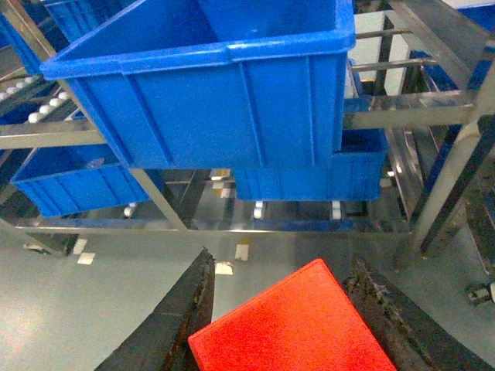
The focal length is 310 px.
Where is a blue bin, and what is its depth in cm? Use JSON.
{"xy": [209, 86], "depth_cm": 33.9}
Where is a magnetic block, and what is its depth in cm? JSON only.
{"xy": [294, 325], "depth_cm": 6.7}
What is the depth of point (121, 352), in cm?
6.2
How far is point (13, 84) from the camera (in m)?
1.012
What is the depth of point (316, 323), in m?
0.068
